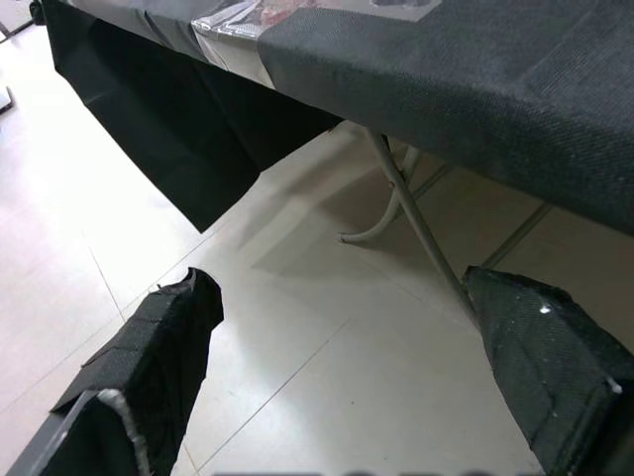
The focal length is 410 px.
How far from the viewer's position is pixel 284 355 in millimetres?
882

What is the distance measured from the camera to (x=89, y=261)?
1369 mm

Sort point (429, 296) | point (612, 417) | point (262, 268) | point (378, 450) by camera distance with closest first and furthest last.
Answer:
point (612, 417) → point (378, 450) → point (429, 296) → point (262, 268)

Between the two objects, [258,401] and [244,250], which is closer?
[258,401]

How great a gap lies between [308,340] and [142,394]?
845 millimetres

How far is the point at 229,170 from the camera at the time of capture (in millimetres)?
958

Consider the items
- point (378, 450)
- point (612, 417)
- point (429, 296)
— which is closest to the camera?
point (612, 417)

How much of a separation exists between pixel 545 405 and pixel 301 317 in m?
0.87

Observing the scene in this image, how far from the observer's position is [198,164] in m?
0.90

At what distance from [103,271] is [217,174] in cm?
64.5

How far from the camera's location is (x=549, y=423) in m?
0.07

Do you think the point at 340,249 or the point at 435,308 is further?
the point at 340,249

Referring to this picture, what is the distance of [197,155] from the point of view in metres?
0.88

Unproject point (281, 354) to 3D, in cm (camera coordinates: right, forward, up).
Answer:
(-9.4, 88.7, -25.5)

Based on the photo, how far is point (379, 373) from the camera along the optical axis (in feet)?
2.60

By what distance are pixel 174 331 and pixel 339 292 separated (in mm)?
864

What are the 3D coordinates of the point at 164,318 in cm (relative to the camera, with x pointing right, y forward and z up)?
(-3.0, 7.5, -1.5)

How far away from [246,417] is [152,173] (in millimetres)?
547

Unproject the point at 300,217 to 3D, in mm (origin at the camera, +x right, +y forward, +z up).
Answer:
(-67, 1139, 55)

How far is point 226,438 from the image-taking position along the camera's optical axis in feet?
2.66

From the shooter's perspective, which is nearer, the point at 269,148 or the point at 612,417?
the point at 612,417

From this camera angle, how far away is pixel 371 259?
956mm

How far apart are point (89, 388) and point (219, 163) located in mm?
914
